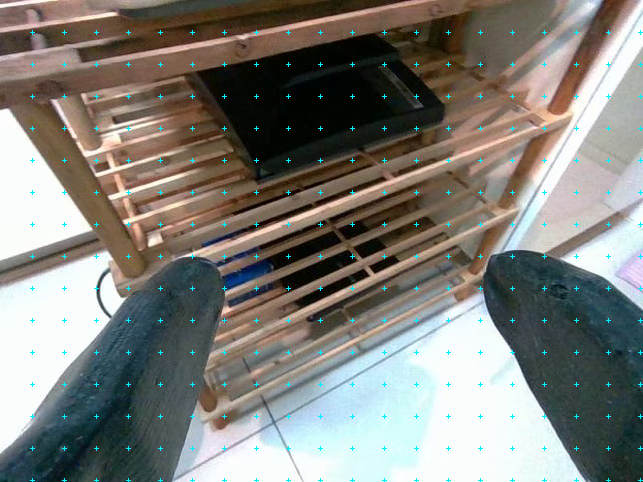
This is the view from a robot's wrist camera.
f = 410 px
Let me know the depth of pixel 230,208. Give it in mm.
475 mm.
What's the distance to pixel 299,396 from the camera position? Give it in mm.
742 mm.
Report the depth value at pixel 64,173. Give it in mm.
276 mm.
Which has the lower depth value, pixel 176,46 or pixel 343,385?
Pixel 176,46.
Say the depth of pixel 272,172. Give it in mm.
434 mm.
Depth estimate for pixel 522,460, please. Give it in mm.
663 mm.
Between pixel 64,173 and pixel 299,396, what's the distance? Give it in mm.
592 mm.
